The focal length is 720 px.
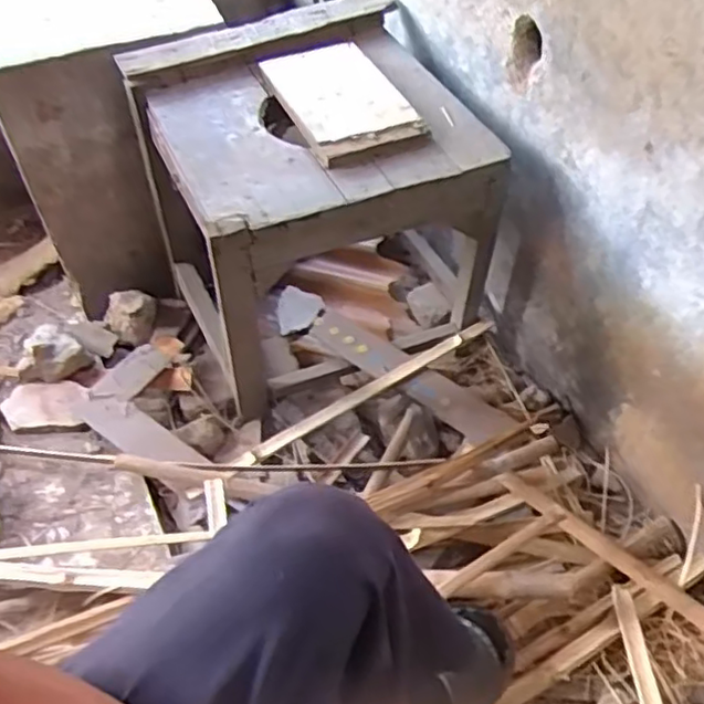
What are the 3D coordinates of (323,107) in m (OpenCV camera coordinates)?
(-0.040, -0.343, 1.005)

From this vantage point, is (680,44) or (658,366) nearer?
(680,44)

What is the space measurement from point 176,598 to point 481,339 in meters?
0.854

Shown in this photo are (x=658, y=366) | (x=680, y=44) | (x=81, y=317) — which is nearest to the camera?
(x=680, y=44)

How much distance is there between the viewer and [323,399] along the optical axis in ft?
4.014

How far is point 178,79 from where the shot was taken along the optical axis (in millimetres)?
1092

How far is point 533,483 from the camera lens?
1081 mm

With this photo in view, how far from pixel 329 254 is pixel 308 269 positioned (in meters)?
0.049

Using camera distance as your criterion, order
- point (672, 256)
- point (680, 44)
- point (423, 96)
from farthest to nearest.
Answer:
point (423, 96)
point (672, 256)
point (680, 44)

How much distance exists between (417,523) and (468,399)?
0.829 ft

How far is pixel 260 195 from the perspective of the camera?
94.0 centimetres

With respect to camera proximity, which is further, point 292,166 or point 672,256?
point 292,166

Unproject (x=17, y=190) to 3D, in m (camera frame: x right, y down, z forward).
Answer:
(-0.670, -0.324, 1.465)

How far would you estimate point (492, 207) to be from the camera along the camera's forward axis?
3.223ft

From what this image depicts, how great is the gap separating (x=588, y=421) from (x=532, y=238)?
30.3cm

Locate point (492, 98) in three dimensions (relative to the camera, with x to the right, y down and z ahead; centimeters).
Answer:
(20.7, -37.3, 104.5)

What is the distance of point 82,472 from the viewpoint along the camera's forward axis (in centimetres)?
112.4

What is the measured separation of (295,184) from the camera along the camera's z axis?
0.946m

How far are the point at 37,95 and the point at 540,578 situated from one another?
961mm

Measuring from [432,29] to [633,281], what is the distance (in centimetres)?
54.2

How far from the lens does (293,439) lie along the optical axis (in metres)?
1.110

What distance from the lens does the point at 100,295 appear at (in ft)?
4.512

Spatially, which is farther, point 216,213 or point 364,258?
point 364,258
